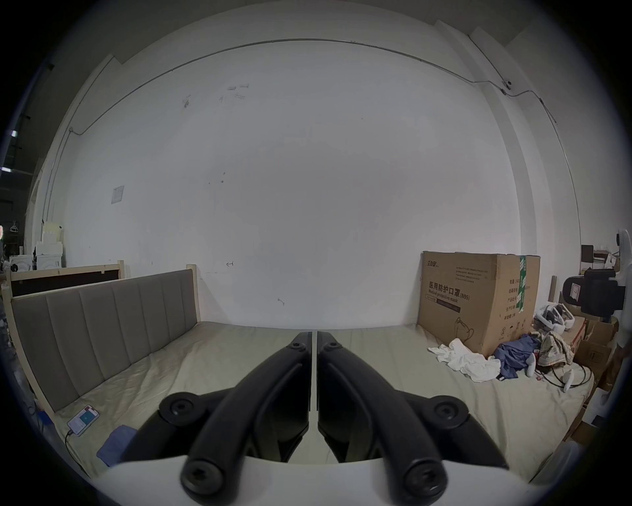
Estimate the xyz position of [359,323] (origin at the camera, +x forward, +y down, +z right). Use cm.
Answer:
(112.8, 44.4, 27.7)

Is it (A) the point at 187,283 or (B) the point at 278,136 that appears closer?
(A) the point at 187,283

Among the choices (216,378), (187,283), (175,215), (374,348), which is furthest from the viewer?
(175,215)

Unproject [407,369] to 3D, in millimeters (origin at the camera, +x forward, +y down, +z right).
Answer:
(618, 477, 375)

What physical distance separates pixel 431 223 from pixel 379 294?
60.5 cm

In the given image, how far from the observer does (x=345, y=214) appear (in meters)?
1.113

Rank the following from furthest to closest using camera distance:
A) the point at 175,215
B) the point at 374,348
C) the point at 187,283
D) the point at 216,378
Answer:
the point at 175,215 → the point at 187,283 → the point at 374,348 → the point at 216,378

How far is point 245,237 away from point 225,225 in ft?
0.545

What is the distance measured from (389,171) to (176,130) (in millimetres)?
1749

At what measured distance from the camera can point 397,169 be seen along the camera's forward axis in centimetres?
111.2

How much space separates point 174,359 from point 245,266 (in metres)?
0.681

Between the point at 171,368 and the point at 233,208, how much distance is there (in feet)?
3.139

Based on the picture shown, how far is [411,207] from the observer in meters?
1.120

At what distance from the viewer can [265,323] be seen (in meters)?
1.115

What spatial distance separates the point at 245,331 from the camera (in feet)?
3.299

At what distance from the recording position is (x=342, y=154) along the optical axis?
1104 millimetres

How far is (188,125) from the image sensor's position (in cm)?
107.1

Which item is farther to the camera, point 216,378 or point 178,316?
point 178,316

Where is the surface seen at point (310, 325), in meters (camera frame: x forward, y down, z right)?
(1.121, 0.452, -0.037)

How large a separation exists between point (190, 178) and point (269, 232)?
29.68 inches

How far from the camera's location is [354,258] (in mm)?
1121

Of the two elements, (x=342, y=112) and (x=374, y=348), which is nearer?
(x=374, y=348)

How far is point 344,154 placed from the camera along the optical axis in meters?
1.104
